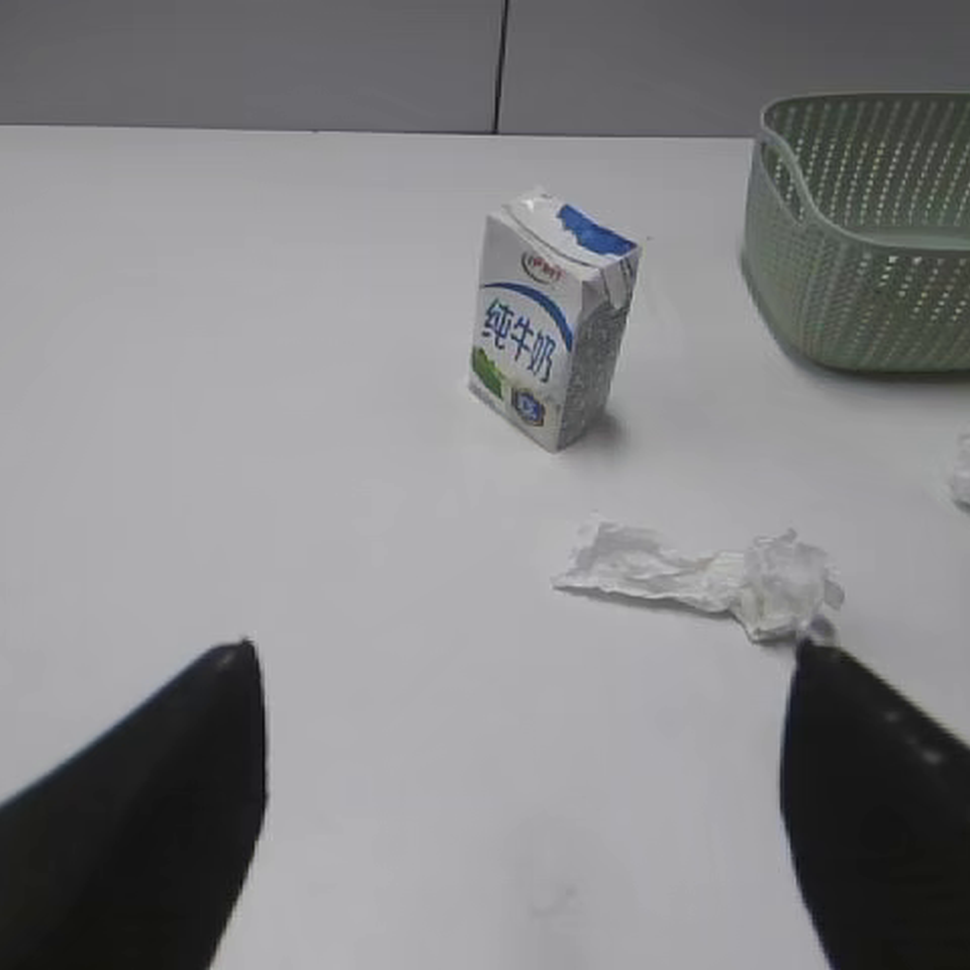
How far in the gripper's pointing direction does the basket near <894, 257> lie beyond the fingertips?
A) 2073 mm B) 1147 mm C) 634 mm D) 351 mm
D
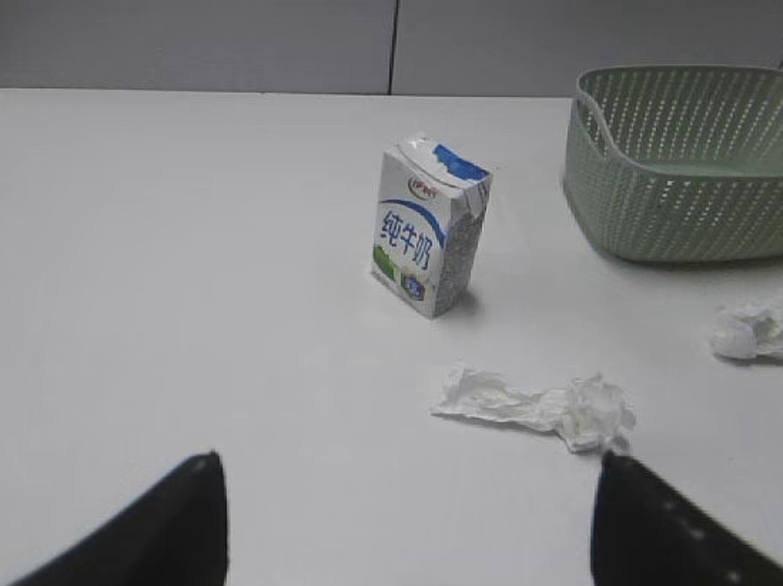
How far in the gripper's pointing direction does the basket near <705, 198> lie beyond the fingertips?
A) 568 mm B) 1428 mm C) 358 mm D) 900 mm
C
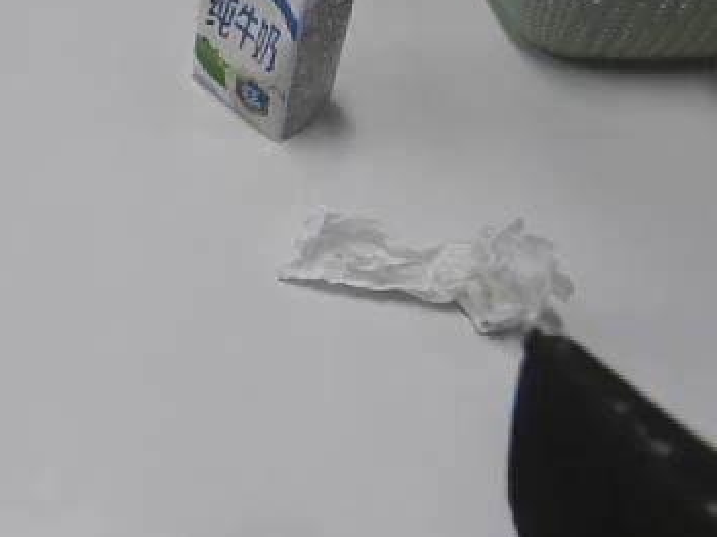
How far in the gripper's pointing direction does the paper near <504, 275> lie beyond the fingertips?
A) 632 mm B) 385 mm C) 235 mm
C
